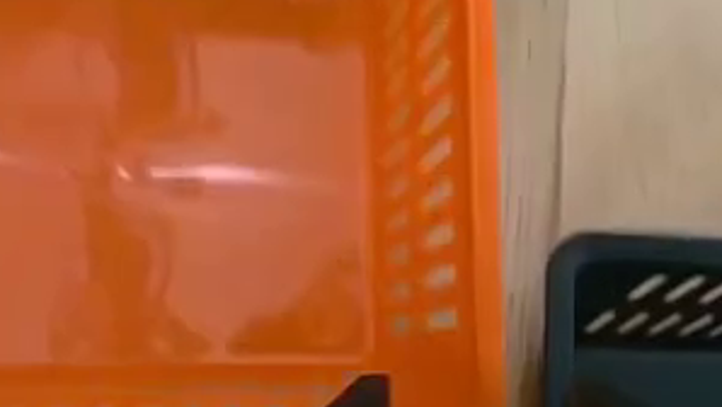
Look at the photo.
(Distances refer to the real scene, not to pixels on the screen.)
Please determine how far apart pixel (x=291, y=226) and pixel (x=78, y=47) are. 6.1 centimeters.
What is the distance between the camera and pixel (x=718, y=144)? 18.5 centimeters.
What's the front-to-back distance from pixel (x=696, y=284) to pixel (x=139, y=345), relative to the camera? 3.1 centimeters.
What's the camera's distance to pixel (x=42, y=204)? 17.1 centimeters.
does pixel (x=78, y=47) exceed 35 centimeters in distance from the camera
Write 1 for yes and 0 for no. 0
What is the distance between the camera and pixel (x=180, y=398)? 14.8 centimeters.
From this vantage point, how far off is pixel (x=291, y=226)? 17.4 centimeters.
